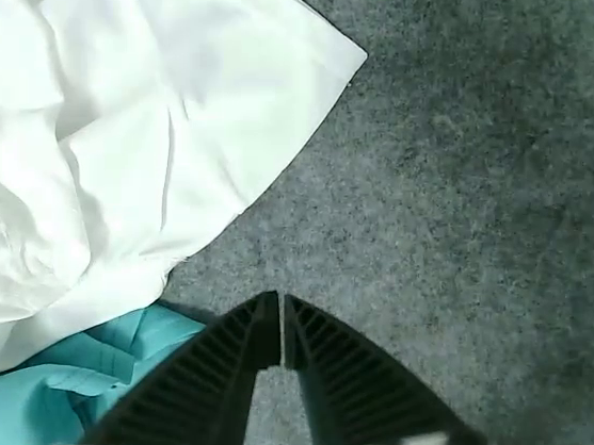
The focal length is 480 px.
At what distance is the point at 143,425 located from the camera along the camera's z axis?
0.088 meters

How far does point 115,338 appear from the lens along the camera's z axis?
23.4 cm

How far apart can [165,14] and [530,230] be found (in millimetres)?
194

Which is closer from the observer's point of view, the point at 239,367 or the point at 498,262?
the point at 239,367

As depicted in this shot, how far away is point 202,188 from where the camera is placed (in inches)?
9.15

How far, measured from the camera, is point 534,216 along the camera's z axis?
0.230 metres

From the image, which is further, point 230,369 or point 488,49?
point 488,49

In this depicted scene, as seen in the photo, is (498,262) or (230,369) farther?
(498,262)

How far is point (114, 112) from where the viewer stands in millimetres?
224

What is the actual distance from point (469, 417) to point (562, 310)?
0.077m

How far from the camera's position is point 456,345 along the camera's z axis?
0.254 metres

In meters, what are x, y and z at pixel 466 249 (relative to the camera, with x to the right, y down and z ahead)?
(0.083, 0.013, 0.237)

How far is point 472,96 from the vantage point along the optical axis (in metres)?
0.213

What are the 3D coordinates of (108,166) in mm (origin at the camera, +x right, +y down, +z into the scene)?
(-89, -26, 231)

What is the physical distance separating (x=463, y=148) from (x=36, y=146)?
0.648 ft

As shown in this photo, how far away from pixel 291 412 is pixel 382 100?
0.166m

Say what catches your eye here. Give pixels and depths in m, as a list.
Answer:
- rumpled white shirt (127, 126): 0.225 m

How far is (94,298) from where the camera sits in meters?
0.238
